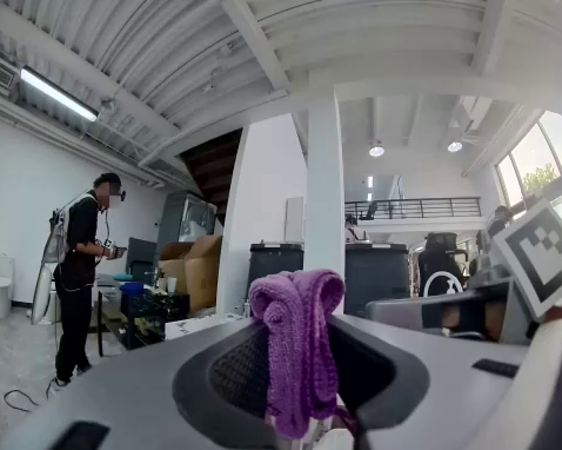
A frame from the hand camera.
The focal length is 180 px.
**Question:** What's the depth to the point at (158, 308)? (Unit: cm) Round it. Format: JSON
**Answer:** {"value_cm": 107}

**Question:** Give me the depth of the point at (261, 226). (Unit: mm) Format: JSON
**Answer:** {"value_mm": 2035}

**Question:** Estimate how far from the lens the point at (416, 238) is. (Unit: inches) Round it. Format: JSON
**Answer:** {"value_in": 199}

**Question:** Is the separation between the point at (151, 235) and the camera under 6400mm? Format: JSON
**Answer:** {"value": true}

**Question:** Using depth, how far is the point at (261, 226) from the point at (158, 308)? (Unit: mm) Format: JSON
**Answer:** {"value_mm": 1298}

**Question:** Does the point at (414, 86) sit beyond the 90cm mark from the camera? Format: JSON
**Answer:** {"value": true}

